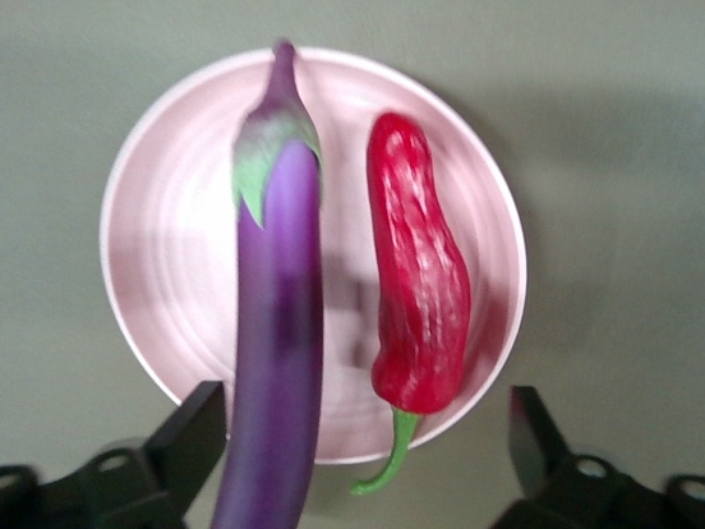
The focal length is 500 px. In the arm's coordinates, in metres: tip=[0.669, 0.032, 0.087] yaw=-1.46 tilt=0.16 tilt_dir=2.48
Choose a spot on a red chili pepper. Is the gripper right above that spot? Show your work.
Red chili pepper: pixel (416, 375)
Spot straight below the gripper: (389, 345)
Error right in the picture ≈ 0.012 m
Error up in the picture ≈ -0.011 m
Picture right, in the arm's axes = (cos(yaw), sin(yaw)) = (cos(-1.46), sin(-1.46)) = (0.111, -0.994)
Picture up, in the arm's axes = (-sin(yaw), cos(yaw)) = (0.994, 0.111)
Move = error right × picture right + error up × picture up = 0.012 × (0.111, -0.994) + (-0.011) × (0.994, 0.111) = (-0.010, -0.013) m
Target = tip + move = (0.669, 0.032) + (-0.010, -0.013) = (0.659, 0.019) m
Length of the move = √((-0.010)² + (-0.013)²) = 0.016 m
Lined up (within 0.02 m)? 0.016 < 0.02, so yes
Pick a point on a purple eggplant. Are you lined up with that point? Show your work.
Purple eggplant: pixel (277, 378)
Spot straight below the gripper: (389, 345)
Error right in the picture ≈ -0.044 m
Error up in the picture ≈ -0.007 m
Picture right, in the arm's axes = (cos(yaw), sin(yaw)) = (cos(-1.46), sin(-1.46)) = (0.111, -0.994)
Picture up, in the arm's axes = (-sin(yaw), cos(yaw)) = (0.994, 0.111)
Move = error right × picture right + error up × picture up = -0.044 × (0.111, -0.994) + (-0.007) × (0.994, 0.111) = (-0.012, 0.043) m
Target = tip + move = (0.669, 0.032) + (-0.012, 0.043) = (0.657, 0.075) m
Length of the move = √((-0.012)² + 0.043²) = 0.045 m
Lined up (within 0.02 m)? 0.045 ≥ 0.02, so no
